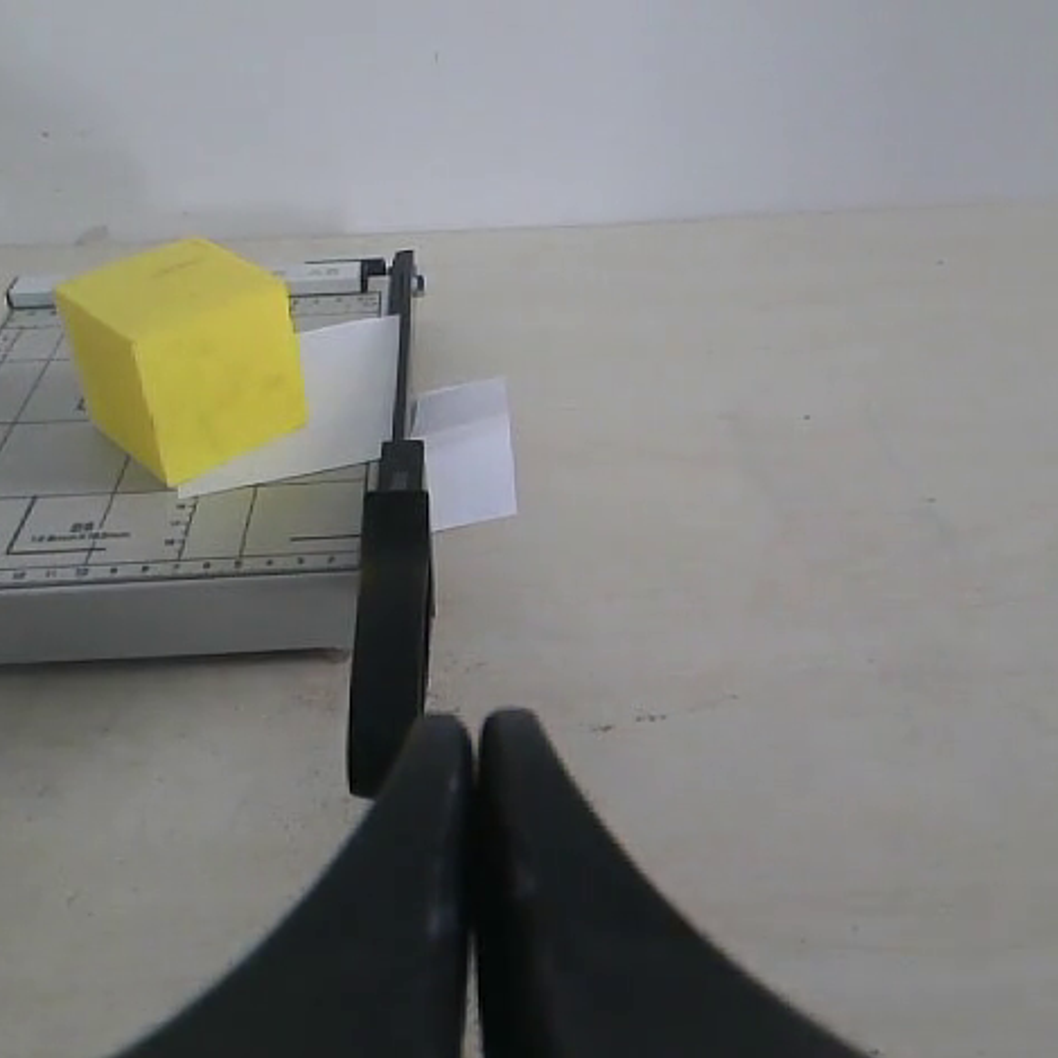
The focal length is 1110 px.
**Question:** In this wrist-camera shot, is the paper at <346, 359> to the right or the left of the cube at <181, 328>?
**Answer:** right

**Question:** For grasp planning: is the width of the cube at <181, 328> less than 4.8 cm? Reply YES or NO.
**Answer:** NO

